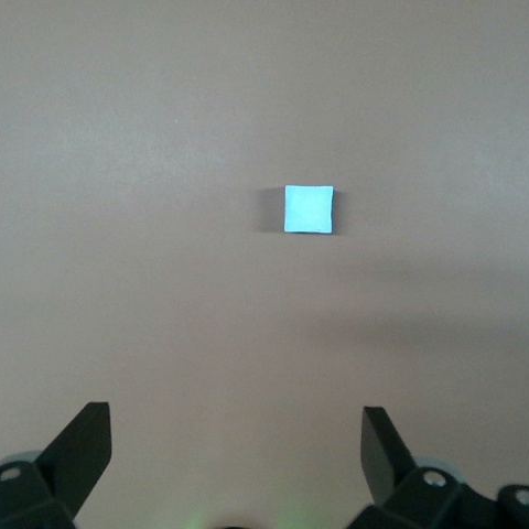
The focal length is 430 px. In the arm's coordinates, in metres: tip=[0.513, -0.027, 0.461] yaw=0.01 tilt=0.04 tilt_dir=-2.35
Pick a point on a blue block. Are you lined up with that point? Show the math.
Blue block: at (308, 203)
Going straight down, the gripper lands at: (266, 273)
Offset right in the picture ≈ 0.057 m
Offset up in the picture ≈ 0.099 m
Picture right, in the arm's axes = (cos(yaw), sin(yaw)) = (cos(0.01), sin(0.01)) = (1.000, 0.010)
Picture up, in the arm's axes = (-sin(yaw), cos(yaw)) = (-0.010, 1.000)
Move = offset right × picture right + offset up × picture up = 0.057 × (1.000, 0.010) + 0.099 × (-0.010, 1.000) = (0.056, 0.100) m
Target = tip + move = (0.513, -0.027) + (0.056, 0.100) = (0.569, 0.073) m
Length of the move = √(0.056² + 0.100²) = 0.115 m
Lined up (within 0.02 m)? 0.115 ≥ 0.02, so no
